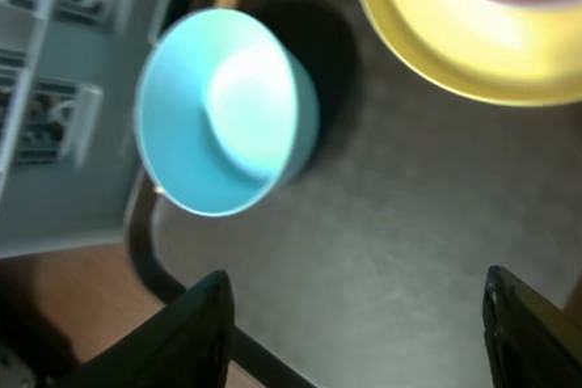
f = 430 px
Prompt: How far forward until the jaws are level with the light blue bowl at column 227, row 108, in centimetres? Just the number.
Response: 21.0

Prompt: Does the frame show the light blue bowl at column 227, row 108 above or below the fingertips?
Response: Above

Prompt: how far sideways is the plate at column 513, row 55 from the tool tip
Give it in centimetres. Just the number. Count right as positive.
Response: 8.4

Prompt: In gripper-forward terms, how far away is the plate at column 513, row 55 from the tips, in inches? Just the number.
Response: 5.9

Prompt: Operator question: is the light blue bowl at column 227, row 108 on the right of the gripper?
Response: Nope

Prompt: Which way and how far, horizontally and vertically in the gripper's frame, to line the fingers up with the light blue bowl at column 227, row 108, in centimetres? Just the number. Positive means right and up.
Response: [-8.7, -2.5]

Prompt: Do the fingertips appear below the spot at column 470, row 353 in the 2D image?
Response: Nope

